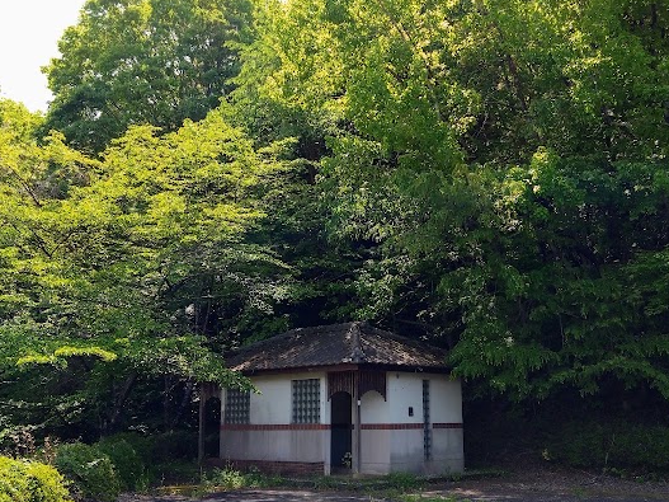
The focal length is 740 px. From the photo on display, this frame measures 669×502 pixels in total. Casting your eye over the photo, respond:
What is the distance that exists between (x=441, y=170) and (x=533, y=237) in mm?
2969

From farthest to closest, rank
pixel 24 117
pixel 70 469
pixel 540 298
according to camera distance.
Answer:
1. pixel 24 117
2. pixel 540 298
3. pixel 70 469

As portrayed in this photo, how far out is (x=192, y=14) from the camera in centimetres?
3398

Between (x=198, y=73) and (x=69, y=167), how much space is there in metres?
11.7

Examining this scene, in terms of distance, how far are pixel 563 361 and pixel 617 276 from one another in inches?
97.4

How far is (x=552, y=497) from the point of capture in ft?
50.5

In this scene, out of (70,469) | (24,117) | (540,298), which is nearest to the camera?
(70,469)

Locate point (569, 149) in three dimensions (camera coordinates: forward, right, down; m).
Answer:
(18.63, 5.97, -2.58)

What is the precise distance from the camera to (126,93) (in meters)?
30.8

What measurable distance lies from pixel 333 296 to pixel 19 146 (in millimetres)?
10625

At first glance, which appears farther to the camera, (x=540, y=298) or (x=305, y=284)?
(x=305, y=284)

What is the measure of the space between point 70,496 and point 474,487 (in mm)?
9046

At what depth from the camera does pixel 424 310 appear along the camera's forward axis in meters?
21.7

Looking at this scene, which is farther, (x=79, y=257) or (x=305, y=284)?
(x=305, y=284)

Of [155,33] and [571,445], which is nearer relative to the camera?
[571,445]

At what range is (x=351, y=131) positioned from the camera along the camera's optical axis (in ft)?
79.7

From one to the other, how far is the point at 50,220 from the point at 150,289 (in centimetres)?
313

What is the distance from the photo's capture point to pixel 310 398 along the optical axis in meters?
19.2

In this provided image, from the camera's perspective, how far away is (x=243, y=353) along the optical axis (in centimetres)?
2153

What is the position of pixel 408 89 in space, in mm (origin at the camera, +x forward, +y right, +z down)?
(18349, 1832, -3996)

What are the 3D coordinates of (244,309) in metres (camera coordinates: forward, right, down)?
(22.94, -2.78, 1.81)

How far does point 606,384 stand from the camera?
66.1 ft

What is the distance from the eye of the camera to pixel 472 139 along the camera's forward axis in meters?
21.2
